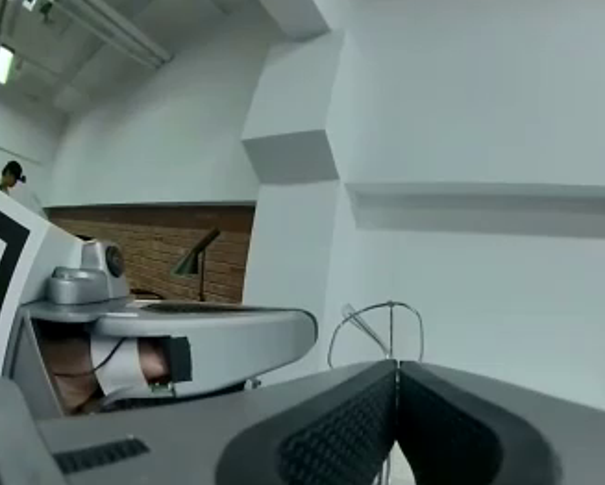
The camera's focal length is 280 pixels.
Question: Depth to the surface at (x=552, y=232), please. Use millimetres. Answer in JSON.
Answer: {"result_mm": 720}

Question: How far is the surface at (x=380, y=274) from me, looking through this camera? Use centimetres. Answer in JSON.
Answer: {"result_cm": 108.2}

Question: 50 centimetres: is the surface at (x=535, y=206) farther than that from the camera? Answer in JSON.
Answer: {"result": true}

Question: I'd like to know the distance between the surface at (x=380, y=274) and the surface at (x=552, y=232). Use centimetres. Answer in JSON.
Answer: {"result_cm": 68.9}

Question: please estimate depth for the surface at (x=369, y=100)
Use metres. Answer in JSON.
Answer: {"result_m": 1.062}

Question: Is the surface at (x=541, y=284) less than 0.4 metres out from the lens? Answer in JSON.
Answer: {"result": false}

